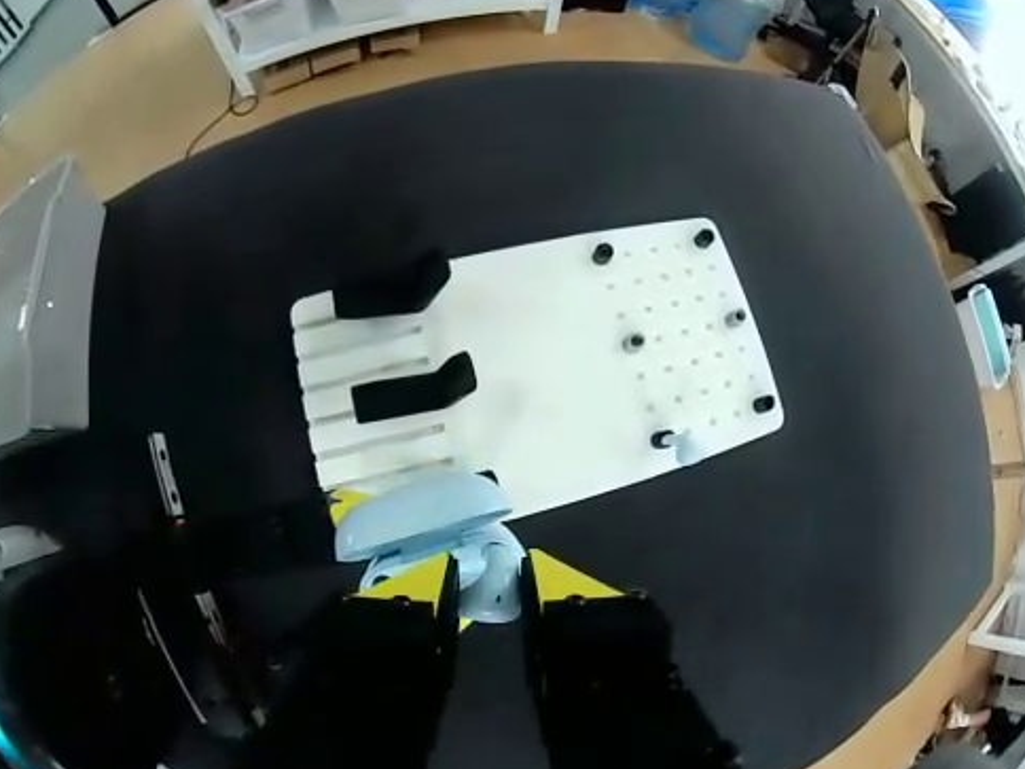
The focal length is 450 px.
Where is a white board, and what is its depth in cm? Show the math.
Location: (564, 409)
Opposite edges: (500, 252), (566, 502)
Apparent span = √((566 − 500)² + (502 − 252)²) = 259 px
True span ≈ 15.5 cm
Depth = focal length × true span / apparent span = 450 × 15.5 / 259 = 26.9 cm
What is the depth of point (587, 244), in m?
0.27
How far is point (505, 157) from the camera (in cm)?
29.0
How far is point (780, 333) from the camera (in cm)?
27.9
